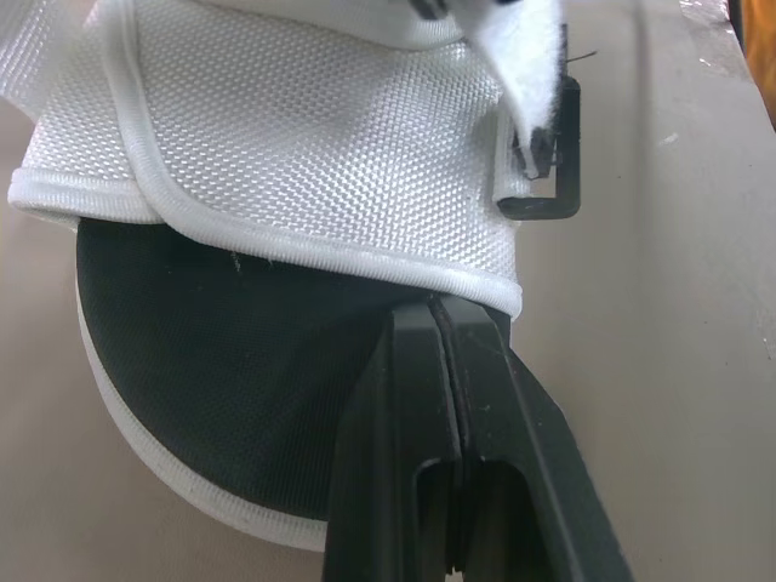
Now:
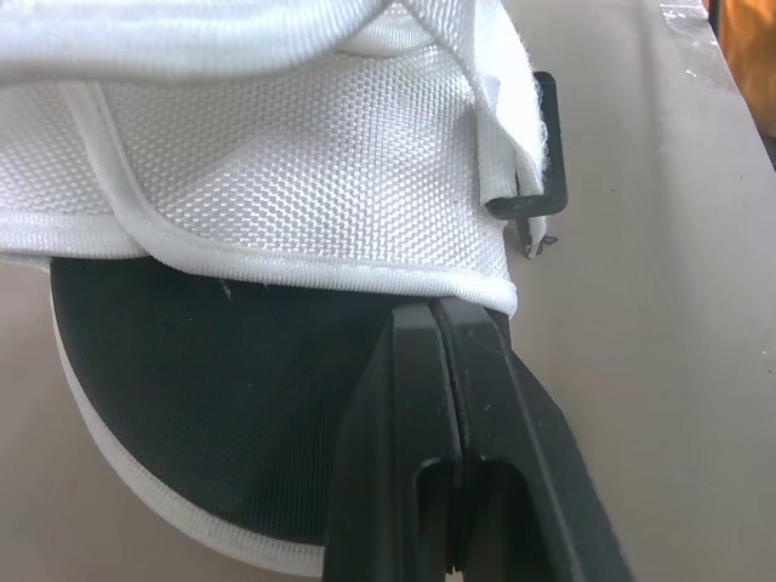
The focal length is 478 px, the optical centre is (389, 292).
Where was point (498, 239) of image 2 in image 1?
[509, 239]
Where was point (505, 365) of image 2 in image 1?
on the gripper
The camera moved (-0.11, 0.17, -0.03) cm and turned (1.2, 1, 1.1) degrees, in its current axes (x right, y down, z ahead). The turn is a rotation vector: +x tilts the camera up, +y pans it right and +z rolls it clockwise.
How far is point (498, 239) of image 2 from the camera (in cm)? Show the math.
In image 1: (509, 239)
Lens distortion: small
With the camera's turn undone = (509, 239) rotated by (-1.2, -1, -1.1) degrees = (499, 247)
Shift in y = 247 − 239 = 8 px, too small to triangulate
Estimated depth ≈ 10.8 cm
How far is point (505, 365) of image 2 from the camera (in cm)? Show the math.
In image 1: it moves with the camera, so can't triangulate
Estimated depth ≈ 6.6 cm
